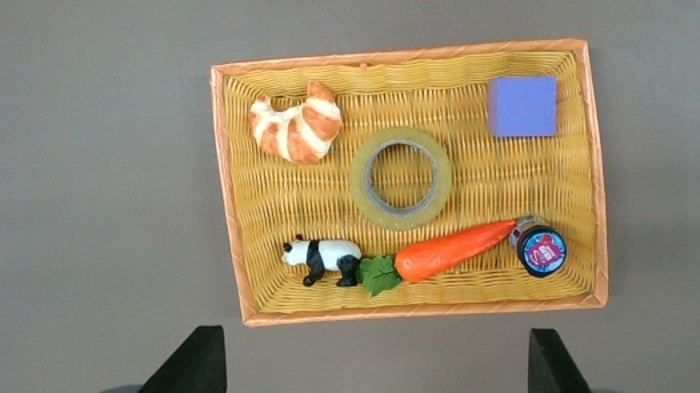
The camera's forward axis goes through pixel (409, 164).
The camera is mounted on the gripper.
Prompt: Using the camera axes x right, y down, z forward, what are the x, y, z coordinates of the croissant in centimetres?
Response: -11.7, -3.4, 55.5

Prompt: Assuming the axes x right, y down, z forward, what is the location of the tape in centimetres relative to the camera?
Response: -1.3, 5.9, 56.1

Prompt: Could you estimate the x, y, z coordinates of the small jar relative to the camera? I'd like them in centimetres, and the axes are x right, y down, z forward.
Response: 12.7, 8.0, 51.5

